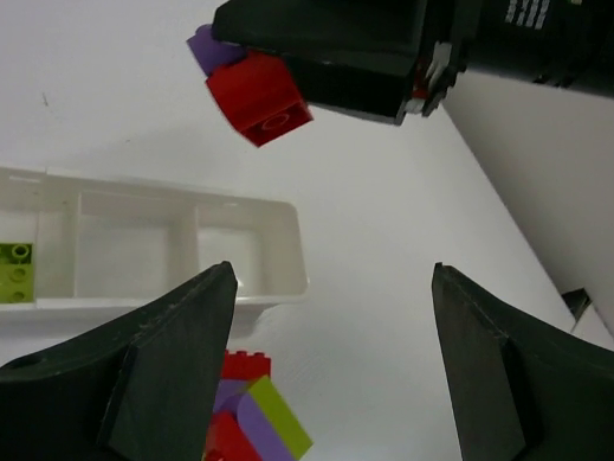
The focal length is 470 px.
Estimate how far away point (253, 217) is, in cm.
43.6
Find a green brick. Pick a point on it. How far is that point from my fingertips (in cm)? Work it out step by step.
Where the fingertips would meet: at (331, 274), depth ≈ 14.9 cm
Green brick: at (262, 390), depth ≈ 34.1 cm
Forward = object depth − fingertip depth = 34.1 − 14.9 = 19.2 cm
Right of the fingertips ≈ -6.0 cm
Down from the fingertips ≈ 11.0 cm
Distance = √(forward² + right² + down²) = √(19.2² + (-6.0)² + 11.0²) = 22.9 cm
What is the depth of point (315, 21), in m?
0.18
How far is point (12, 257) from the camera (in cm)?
31.6
